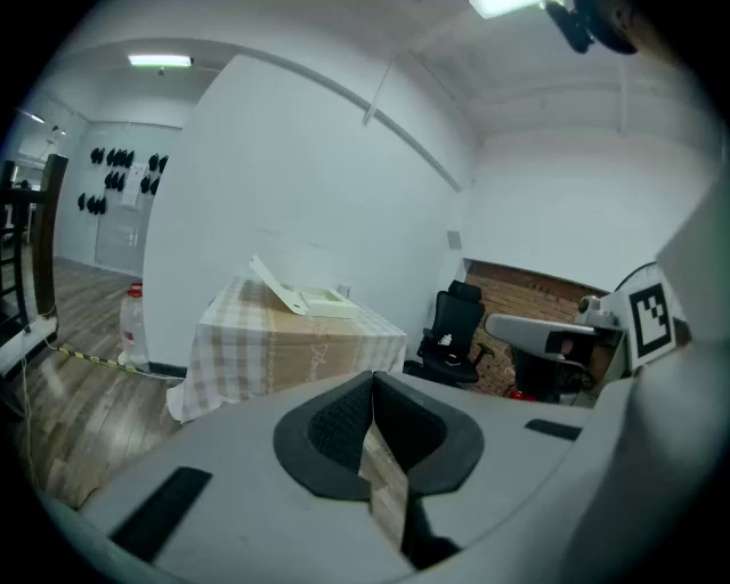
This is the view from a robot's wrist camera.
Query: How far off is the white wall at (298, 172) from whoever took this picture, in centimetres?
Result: around 85.6 centimetres
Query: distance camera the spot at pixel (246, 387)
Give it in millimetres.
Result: around 444 millimetres
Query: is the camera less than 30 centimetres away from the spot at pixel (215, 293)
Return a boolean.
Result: false
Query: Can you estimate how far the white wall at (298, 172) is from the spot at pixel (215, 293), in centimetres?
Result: around 85.1 centimetres
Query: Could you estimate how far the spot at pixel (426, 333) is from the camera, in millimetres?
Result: around 1428 millimetres
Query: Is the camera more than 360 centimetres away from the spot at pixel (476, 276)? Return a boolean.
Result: false
